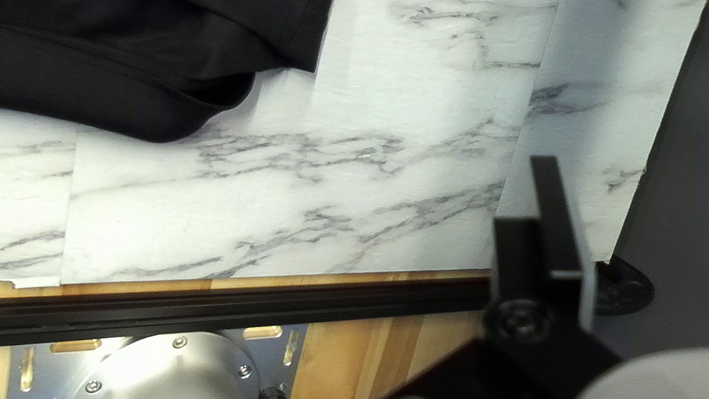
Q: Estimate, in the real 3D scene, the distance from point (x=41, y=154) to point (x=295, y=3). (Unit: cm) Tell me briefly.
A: Point (x=41, y=154) and point (x=295, y=3) sit about 15.7 cm from each other.
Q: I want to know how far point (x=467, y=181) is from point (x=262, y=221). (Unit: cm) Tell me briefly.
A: Point (x=467, y=181) and point (x=262, y=221) are 15.8 cm apart.
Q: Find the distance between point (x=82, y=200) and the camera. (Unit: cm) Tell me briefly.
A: Judging by eye, point (x=82, y=200) is 45.2 cm from the camera.
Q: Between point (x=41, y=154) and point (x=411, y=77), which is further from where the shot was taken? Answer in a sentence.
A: Comparing how far point (x=411, y=77) and point (x=41, y=154) are from the camera, the farther is point (x=411, y=77).
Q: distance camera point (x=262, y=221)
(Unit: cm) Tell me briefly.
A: From the lens, point (x=262, y=221) is about 50.8 cm away.
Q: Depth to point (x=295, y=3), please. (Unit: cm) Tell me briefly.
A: Point (x=295, y=3) appears at a camera distance of 42.6 cm.
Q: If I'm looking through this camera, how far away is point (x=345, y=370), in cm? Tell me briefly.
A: Point (x=345, y=370) appears at a camera distance of 60.1 cm.
